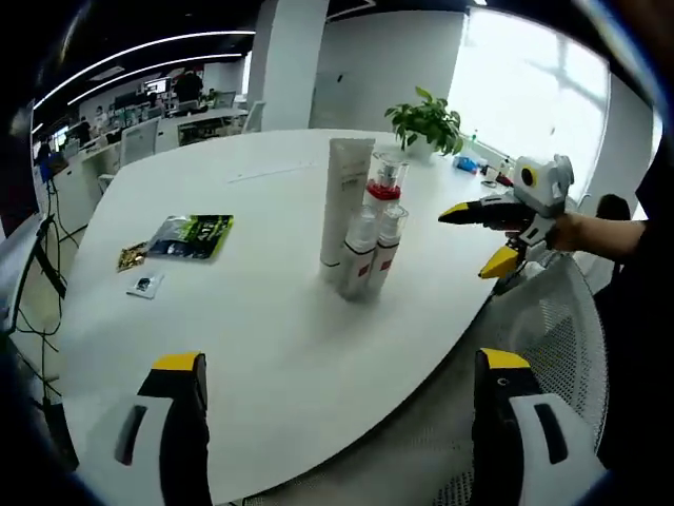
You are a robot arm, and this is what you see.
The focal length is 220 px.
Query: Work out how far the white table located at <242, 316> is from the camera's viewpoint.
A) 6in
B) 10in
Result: B)
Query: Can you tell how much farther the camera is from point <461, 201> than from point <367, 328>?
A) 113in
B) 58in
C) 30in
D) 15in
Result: D)
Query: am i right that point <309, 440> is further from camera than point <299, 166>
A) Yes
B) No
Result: B)
